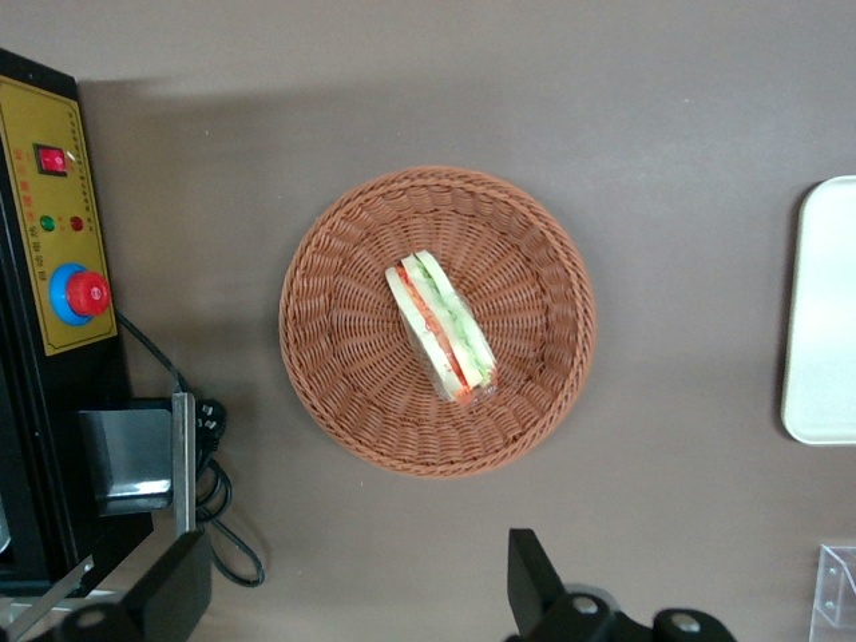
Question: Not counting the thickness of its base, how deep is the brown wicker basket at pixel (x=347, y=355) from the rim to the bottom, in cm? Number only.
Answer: 4.1

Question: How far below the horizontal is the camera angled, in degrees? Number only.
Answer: 80

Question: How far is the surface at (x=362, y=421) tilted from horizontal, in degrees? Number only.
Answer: 54

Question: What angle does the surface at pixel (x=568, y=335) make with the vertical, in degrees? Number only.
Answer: 25

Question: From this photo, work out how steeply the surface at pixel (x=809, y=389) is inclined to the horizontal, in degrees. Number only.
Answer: 1

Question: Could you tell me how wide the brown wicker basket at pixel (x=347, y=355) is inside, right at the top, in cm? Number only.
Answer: 27.5

